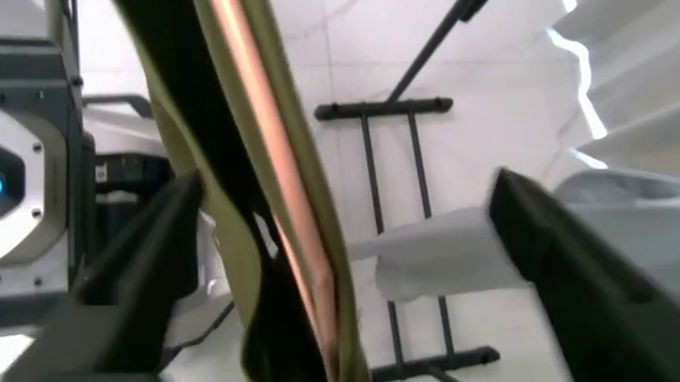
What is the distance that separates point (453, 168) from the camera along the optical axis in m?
1.209

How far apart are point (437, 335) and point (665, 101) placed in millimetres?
872

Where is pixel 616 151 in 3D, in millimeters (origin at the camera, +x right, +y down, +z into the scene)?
(812, -116, 1213)

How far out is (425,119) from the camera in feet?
4.008

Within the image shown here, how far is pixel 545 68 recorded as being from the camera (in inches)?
52.64

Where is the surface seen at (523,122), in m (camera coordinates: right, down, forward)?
(0.573, -0.217, 1.283)

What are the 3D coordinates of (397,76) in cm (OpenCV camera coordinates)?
(17.5, -35.2, 123.3)

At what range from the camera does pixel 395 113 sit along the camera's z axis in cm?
119.7

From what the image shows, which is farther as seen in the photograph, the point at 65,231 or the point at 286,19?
the point at 286,19

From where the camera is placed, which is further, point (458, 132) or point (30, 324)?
point (458, 132)

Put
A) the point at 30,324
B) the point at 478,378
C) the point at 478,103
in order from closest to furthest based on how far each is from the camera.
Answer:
the point at 30,324 → the point at 478,378 → the point at 478,103

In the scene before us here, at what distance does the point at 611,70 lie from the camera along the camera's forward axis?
4.099 ft

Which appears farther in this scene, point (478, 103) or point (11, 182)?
point (478, 103)

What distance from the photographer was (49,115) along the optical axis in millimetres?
367

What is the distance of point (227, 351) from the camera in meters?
0.994

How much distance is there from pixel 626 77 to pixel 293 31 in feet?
3.223

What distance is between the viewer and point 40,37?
350mm

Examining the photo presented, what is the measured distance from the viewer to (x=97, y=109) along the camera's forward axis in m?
0.812

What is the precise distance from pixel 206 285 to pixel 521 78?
3.746ft

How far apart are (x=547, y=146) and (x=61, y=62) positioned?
4.243ft

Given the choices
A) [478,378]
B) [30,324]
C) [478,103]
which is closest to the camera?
[30,324]

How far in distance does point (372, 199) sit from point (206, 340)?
574mm

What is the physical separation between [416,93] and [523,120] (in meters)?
0.353
